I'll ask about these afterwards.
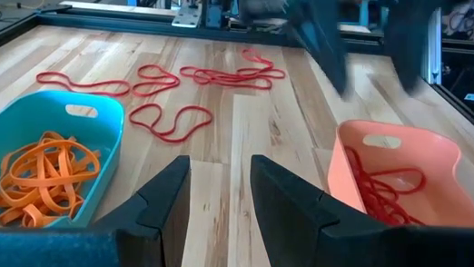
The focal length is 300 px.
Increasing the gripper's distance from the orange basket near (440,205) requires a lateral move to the left.
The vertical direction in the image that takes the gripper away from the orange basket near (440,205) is up.
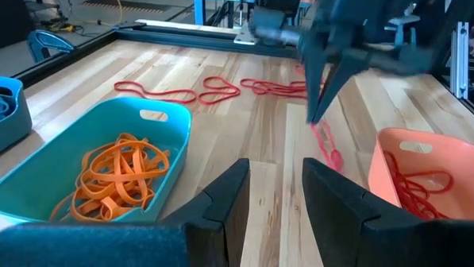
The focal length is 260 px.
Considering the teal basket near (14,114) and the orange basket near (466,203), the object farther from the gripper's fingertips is the teal basket.
